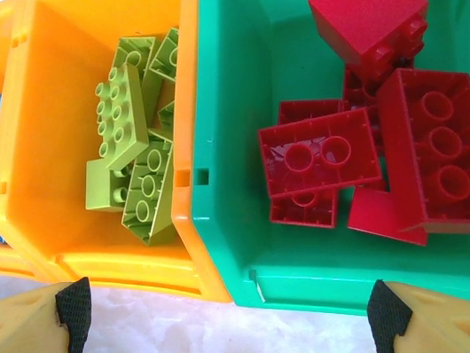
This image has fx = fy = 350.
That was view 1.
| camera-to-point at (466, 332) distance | 7 cm |
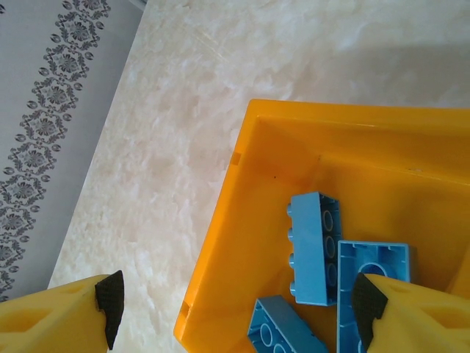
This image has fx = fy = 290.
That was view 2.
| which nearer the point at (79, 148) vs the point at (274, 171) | the point at (274, 171) |
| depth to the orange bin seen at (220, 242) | 16 cm |
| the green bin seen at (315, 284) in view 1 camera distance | 15 cm |
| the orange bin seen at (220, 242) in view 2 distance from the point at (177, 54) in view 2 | 32 cm |
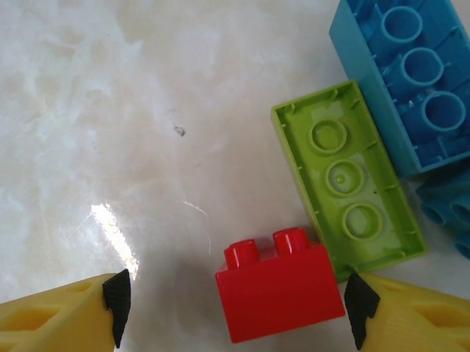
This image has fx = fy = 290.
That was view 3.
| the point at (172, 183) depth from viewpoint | 12 cm |
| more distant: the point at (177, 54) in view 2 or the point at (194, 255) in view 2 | the point at (177, 54) in view 2 |
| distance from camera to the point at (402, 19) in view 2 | 20 cm |
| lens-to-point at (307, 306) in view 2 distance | 19 cm |
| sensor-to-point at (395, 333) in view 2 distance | 7 cm |
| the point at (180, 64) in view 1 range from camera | 15 cm |
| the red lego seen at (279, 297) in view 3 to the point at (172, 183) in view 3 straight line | 6 cm |
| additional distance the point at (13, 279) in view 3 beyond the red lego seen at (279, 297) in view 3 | 4 cm |
